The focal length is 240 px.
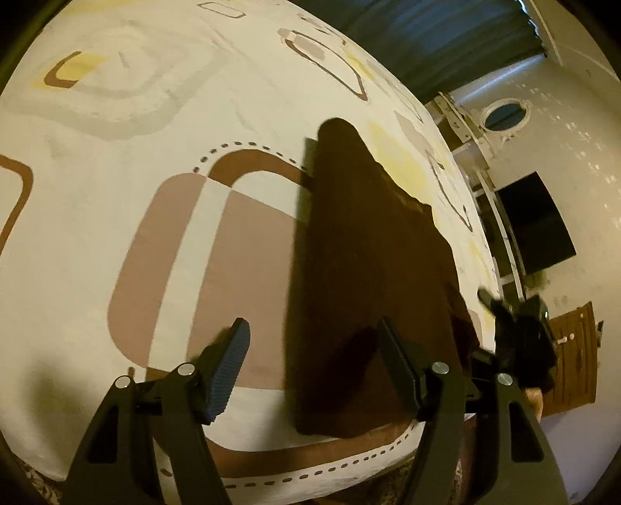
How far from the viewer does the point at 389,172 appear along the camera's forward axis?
32.7 cm

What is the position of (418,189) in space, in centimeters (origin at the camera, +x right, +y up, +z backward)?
(19.2, 12.8, -38.6)

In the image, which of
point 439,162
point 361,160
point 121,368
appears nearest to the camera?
point 121,368

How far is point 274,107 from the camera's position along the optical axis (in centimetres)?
20.9

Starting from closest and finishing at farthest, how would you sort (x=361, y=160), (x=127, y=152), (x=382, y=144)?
(x=127, y=152)
(x=361, y=160)
(x=382, y=144)

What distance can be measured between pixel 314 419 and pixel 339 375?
0.104 ft

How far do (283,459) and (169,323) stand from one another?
0.100m

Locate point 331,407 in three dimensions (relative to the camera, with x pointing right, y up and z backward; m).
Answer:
(0.011, -0.088, -0.122)

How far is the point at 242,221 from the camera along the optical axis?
0.144 meters

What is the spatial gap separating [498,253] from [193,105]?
1946 mm

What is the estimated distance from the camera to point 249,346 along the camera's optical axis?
120 mm

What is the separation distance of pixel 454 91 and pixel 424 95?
0.445m

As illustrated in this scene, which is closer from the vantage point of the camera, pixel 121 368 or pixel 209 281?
pixel 121 368

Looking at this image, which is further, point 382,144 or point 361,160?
point 382,144

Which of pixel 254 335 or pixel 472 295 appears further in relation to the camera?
pixel 472 295

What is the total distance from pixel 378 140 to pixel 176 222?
35.0cm

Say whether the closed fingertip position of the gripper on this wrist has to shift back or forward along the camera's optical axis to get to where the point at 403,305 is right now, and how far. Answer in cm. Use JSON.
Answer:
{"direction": "forward", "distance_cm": 3.5}

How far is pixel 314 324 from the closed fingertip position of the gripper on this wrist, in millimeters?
6

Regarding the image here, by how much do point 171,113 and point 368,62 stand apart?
1.035 metres

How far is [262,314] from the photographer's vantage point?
132 millimetres

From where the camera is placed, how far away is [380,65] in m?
0.942

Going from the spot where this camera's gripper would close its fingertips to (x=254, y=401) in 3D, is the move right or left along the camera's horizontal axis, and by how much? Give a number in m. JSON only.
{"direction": "left", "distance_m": 0.031}

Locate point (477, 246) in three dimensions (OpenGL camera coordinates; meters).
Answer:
(0.489, 0.043, -0.582)

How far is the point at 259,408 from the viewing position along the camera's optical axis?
10.9 cm

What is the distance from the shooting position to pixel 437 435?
0.045 metres

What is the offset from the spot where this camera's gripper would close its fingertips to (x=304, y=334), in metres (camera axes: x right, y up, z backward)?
(-0.005, -0.010, -0.010)

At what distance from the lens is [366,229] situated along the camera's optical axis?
165 millimetres
